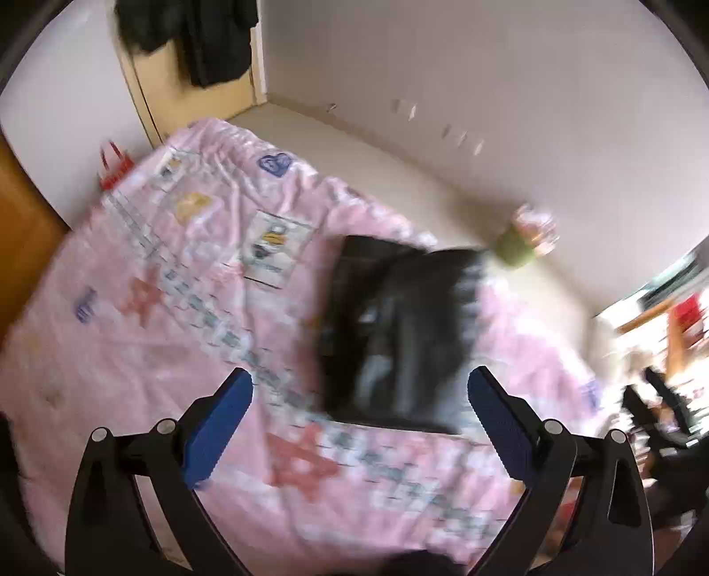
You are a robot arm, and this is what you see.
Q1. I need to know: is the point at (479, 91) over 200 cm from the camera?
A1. No

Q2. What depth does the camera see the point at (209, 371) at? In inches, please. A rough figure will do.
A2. 20 in

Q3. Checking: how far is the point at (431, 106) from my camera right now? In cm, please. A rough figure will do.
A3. 108 cm

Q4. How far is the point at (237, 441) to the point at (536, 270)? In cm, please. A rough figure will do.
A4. 159 cm

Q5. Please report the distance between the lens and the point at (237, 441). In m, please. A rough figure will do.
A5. 0.47 m

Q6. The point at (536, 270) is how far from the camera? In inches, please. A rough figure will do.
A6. 52 in

